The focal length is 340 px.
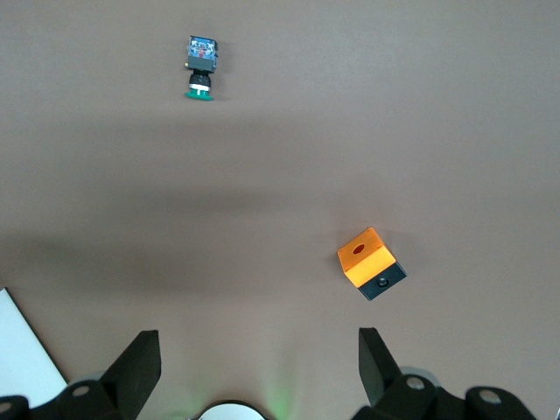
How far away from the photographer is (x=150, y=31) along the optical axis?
46.1cm

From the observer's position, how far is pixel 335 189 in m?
0.54

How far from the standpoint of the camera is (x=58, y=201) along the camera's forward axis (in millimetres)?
545

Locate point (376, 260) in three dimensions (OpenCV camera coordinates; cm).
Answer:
(13.9, 7.2, 49.7)

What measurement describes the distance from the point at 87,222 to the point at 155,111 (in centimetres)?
22.3

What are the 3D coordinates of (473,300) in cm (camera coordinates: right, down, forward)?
(34.9, 16.2, 61.1)

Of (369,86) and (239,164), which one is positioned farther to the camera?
(239,164)

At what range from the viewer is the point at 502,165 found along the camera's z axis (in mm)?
525

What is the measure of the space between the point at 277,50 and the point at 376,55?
139 millimetres

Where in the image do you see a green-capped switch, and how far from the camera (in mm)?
(202,66), 451 mm

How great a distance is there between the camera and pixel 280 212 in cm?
55.2

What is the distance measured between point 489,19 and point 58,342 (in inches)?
35.28

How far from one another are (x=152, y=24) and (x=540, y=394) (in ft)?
3.20

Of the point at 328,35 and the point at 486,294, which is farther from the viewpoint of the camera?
the point at 486,294

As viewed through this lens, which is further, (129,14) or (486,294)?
(486,294)

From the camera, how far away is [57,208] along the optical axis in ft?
1.80

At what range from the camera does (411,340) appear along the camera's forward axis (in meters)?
0.64

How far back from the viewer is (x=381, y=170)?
0.53 meters

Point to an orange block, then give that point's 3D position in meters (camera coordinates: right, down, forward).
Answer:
[369, 263], at (0.129, 0.077, 0.499)
